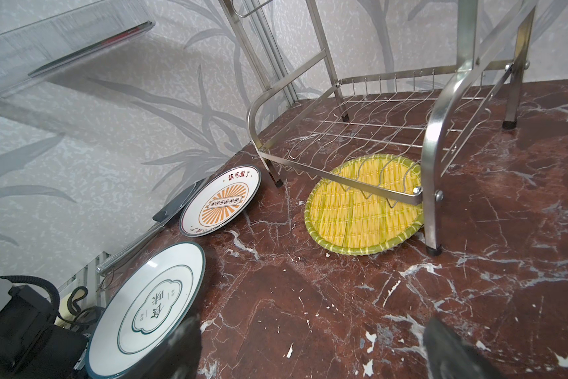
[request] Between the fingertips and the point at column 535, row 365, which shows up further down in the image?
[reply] the point at column 535, row 365
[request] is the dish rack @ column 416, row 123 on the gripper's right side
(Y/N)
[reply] Y
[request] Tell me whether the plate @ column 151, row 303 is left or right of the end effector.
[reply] left
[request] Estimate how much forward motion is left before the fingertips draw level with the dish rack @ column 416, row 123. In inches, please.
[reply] 15
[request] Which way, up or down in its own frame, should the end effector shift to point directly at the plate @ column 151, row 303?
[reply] down
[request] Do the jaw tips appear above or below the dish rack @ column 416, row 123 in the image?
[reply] below
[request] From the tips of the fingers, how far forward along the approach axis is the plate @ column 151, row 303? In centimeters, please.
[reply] 20
